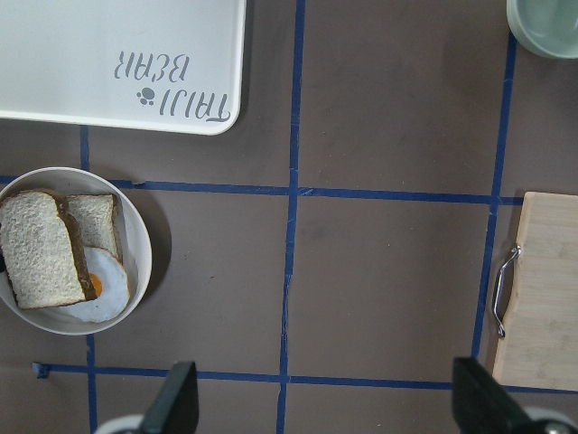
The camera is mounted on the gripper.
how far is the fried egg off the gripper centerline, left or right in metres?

left 0.227 m

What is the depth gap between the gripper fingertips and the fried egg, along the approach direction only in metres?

approx. 0.325 m

